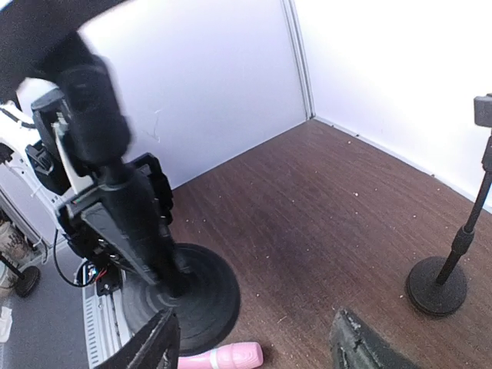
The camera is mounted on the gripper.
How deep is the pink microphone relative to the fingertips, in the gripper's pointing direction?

4.7 in.

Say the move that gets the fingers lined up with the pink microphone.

0.4 in to the left / 9.9 in down.

